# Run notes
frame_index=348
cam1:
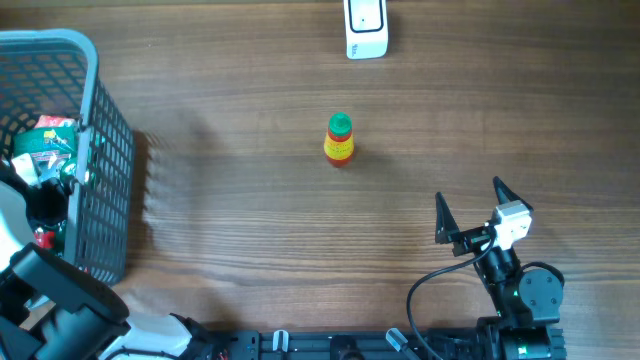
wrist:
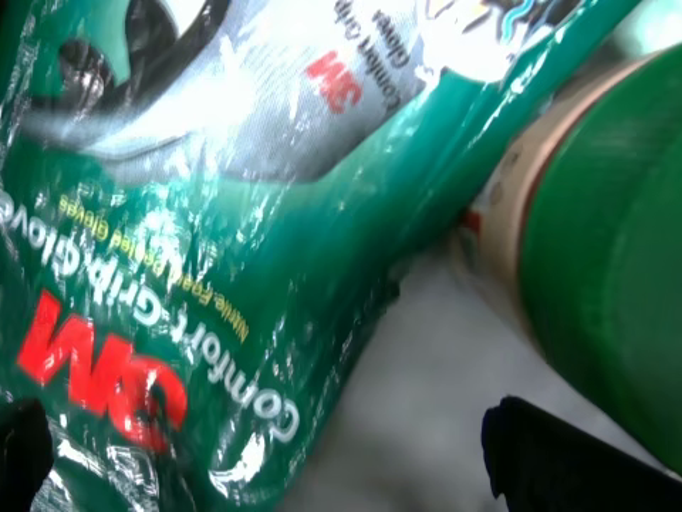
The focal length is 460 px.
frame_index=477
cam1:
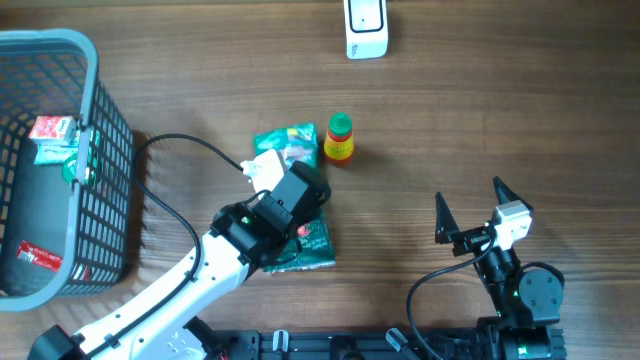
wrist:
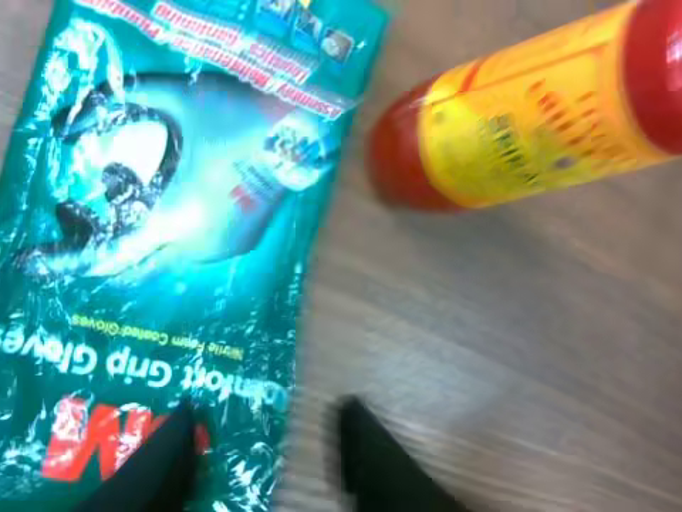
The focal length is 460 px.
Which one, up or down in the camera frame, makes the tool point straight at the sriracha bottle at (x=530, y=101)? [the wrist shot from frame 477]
up
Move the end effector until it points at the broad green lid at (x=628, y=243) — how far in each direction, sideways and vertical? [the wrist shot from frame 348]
right by 4.6cm, then up by 4.8cm
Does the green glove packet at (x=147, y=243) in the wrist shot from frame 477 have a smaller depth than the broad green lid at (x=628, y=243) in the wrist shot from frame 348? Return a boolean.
false
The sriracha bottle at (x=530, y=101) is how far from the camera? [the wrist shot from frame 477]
14.6cm
